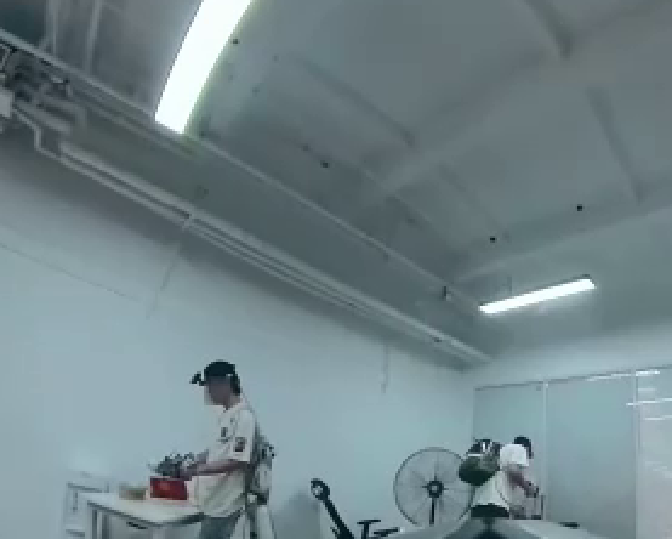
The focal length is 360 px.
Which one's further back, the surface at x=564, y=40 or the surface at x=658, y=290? surface at x=658, y=290
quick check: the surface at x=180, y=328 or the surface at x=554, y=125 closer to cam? surface at x=554, y=125
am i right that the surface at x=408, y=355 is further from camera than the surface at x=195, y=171 yes
